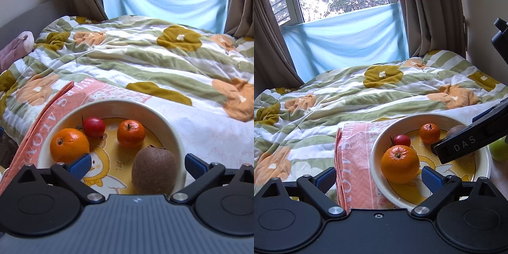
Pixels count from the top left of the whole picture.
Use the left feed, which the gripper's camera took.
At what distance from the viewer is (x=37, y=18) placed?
78.5 cm

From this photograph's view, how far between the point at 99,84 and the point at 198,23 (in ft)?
3.97

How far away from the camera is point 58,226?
36mm

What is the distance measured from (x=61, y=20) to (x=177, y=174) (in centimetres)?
132.4

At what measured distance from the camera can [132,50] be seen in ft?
2.11

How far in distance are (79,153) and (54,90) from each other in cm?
57.8

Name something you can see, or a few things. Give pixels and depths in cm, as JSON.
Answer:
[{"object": "folded pink lettered towel", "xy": [37, 140], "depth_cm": 23.4}]

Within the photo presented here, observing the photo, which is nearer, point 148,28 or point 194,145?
point 194,145

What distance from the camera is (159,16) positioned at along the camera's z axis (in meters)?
1.01

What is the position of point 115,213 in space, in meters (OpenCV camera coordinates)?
(-0.005, 0.032, 0.047)

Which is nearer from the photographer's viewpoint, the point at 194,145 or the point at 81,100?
the point at 194,145

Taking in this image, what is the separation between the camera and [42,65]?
0.70 metres

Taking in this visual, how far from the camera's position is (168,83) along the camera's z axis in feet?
1.73

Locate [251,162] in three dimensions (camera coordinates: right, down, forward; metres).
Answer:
(0.197, 0.060, 0.165)

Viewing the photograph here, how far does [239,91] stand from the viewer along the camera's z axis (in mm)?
465

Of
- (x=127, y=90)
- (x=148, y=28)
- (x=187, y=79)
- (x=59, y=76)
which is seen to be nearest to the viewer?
(x=127, y=90)

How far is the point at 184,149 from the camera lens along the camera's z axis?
0.542ft

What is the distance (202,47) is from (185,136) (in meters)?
0.60
